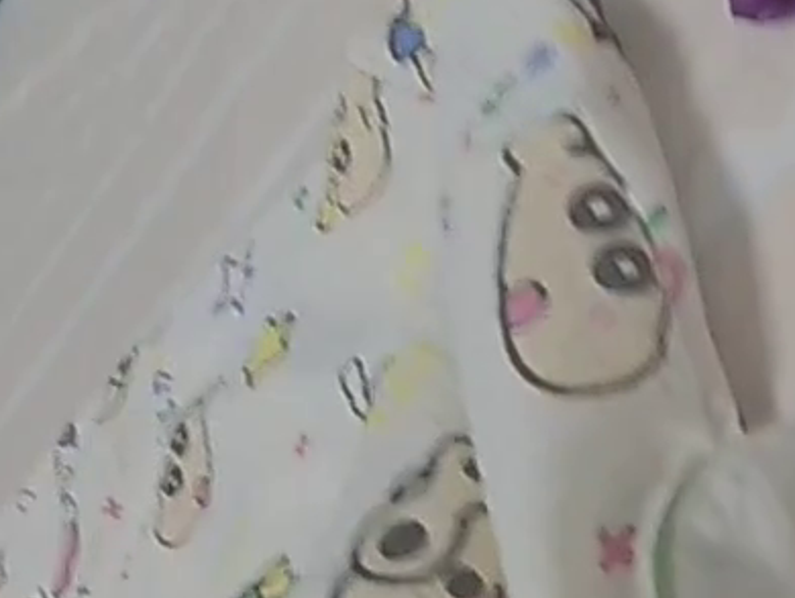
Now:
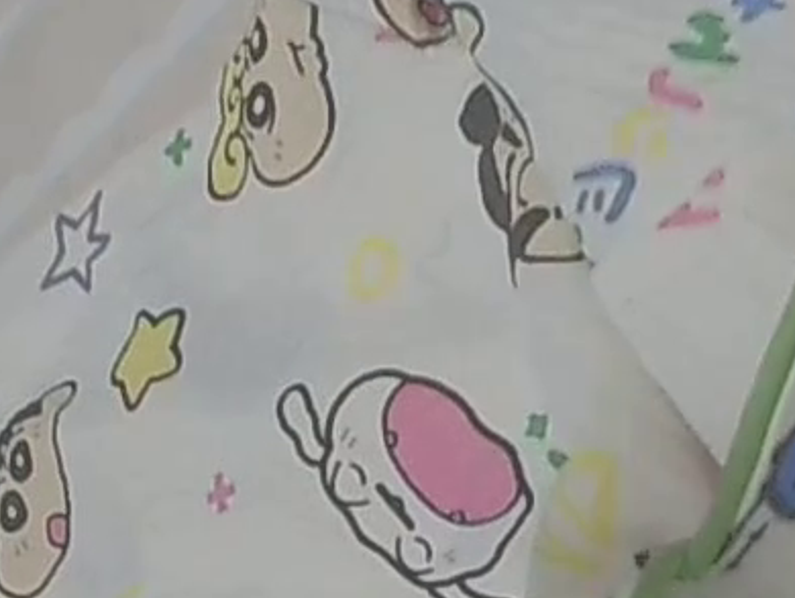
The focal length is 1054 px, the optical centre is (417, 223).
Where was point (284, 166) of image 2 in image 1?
[355, 198]
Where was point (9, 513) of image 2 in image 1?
[172, 482]
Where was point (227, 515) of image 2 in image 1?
[305, 460]
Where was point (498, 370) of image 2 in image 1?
[475, 331]
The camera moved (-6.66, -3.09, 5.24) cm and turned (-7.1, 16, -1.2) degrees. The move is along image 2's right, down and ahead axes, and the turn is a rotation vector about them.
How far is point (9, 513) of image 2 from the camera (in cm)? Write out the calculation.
Same point in image 1: (172, 482)
Lens distortion: too large to triangulate
Estimated depth ≈ 25.4 cm
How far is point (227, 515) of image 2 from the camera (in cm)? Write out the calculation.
Same point in image 1: (305, 460)
Lens distortion: small
Without the rotation = (305, 460) rotated by (7.1, -16, 1.2) degrees = (-9, 331)
Disparity in x = -9 - 227 = -236 px
Pixels from centre = -9 - 417 = -426 px
Depth = (focal length · move right - pixels from centre · move ahead) / disparity = (1054 · (-6.66) - (-426) · 5.24) / (-236) = (-7019.64 - (-2232.24)) / (-236) = -4787.4 / (-236) = 20.3 cm
